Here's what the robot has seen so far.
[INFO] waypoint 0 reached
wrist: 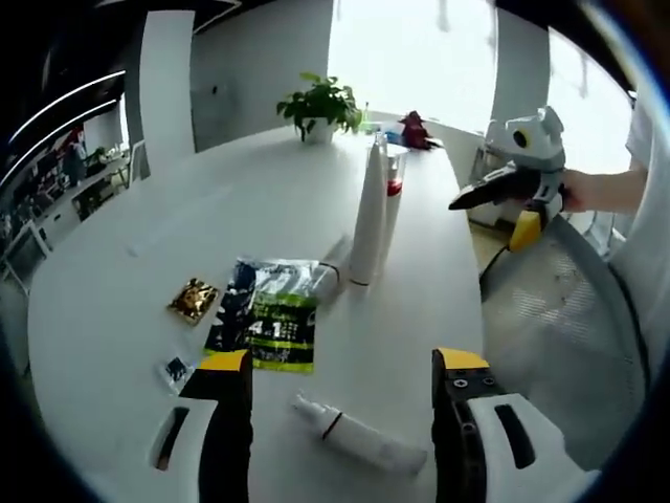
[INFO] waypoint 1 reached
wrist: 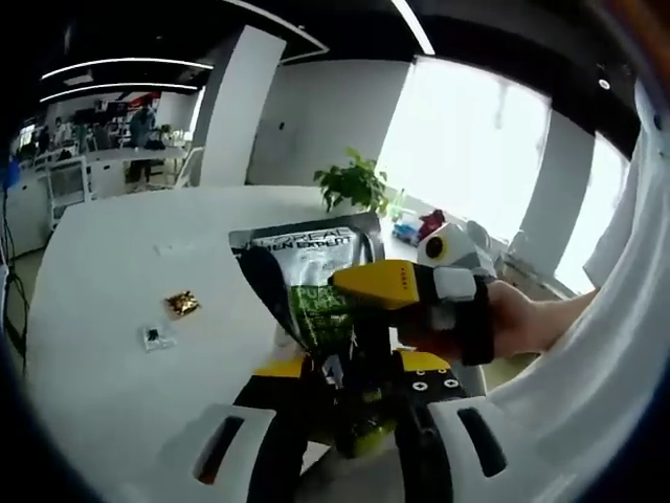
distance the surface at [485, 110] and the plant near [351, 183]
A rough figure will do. Around 2.07 m.
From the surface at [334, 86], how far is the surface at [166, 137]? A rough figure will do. Around 3.83 m.
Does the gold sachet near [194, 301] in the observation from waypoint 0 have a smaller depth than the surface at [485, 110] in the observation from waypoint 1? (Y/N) Y.
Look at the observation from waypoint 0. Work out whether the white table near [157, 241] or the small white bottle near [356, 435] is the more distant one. The white table.
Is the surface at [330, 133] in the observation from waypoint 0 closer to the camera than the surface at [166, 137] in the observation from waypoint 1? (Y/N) Y.
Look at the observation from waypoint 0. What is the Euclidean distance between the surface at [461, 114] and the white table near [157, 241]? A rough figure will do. Around 2.59 m.
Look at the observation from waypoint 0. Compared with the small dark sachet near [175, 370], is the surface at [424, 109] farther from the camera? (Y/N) Y.
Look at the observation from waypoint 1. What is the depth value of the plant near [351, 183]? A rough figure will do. Around 1.03 m.
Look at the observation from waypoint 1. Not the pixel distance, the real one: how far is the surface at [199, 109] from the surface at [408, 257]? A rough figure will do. Around 3.24 m.
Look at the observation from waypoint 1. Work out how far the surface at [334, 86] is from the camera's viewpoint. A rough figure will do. Around 2.49 m.
